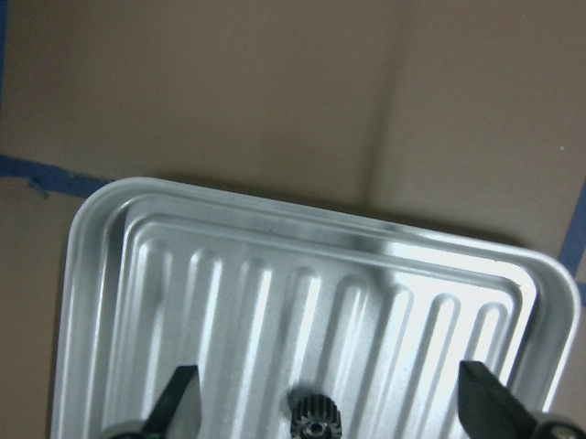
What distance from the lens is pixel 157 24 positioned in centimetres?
15.5

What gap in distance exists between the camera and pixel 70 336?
16.8cm

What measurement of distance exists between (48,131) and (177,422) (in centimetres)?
11.7

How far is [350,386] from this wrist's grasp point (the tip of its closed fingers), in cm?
3.2

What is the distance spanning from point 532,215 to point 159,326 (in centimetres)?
16.0

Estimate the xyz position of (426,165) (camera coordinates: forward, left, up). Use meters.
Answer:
(0.168, -0.052, 0.021)

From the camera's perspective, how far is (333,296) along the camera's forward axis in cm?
17.6

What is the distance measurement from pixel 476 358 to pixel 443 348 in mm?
16

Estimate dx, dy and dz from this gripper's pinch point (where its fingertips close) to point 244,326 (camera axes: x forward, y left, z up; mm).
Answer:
(18, 33, 13)

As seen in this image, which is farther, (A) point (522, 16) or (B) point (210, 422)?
(B) point (210, 422)

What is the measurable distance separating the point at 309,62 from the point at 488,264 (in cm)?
10.8

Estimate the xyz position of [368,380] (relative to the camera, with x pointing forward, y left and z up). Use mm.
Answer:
(185, -32, -70)

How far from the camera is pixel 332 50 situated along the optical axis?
6.25 inches

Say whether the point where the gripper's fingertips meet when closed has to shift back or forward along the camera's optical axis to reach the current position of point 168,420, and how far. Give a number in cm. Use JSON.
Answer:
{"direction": "back", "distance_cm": 4.8}

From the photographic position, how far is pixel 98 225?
6.44 inches

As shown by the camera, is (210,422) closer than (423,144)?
No

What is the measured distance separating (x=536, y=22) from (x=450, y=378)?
0.147 m

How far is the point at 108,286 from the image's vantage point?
17.3 centimetres

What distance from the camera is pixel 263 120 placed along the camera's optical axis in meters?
0.163

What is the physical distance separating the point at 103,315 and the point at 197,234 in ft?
0.173

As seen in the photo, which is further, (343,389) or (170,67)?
(343,389)

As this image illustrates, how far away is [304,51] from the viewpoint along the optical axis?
15.9 centimetres

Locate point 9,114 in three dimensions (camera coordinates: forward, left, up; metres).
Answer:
(0.160, 0.108, 0.040)

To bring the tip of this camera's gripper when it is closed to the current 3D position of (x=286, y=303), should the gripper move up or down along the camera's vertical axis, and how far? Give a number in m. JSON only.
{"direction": "up", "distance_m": 0.023}

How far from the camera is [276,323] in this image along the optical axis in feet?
0.586
